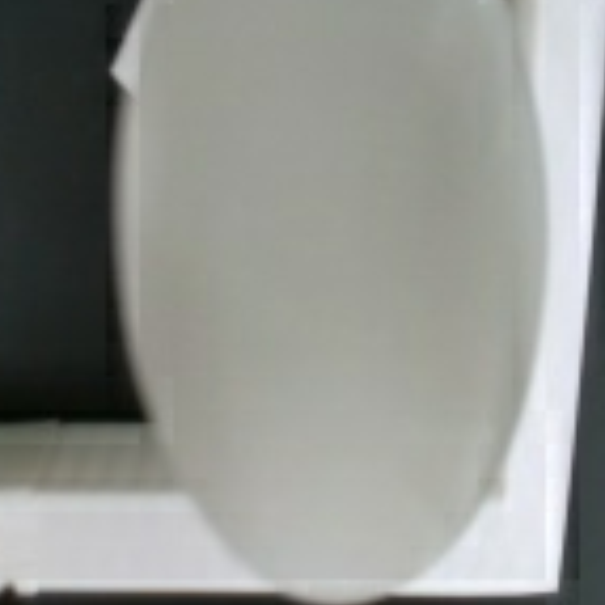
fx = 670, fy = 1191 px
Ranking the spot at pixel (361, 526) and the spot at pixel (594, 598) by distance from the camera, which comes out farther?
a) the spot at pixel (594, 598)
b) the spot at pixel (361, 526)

a

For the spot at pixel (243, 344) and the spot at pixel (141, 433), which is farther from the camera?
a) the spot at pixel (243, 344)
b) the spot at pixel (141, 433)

b

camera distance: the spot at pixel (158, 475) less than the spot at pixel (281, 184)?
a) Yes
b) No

b

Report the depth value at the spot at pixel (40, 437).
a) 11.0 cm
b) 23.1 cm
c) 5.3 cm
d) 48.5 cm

b

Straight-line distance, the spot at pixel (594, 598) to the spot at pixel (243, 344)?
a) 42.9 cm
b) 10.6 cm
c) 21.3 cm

c

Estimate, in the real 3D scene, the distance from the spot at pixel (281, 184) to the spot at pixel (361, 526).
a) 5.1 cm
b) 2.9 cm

b

